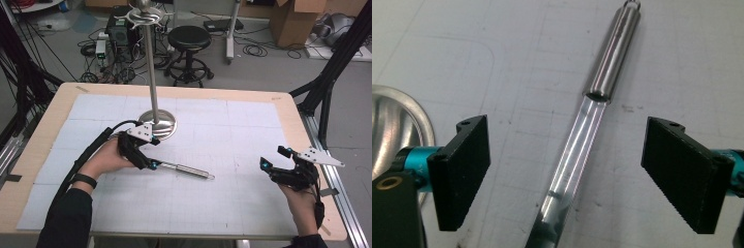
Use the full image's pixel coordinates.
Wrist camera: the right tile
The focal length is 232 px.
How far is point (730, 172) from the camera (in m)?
0.064
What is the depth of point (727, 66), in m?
0.184
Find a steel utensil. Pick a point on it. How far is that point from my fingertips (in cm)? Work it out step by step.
Where the fingertips would meet: at (563, 135), depth ~ 11.4 cm
Steel utensil: at (584, 124), depth ~ 17.0 cm
Ahead = object depth - fingertip depth = 17.0 - 11.4 = 5.6 cm
Right of the fingertips ~ 2.0 cm
Down from the fingertips ~ -0.4 cm
Straight-line distance = sqrt(ahead**2 + right**2 + down**2) = sqrt(5.6**2 + 2.0**2 + (-0.4)**2) = 6.0 cm
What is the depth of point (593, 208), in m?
0.145
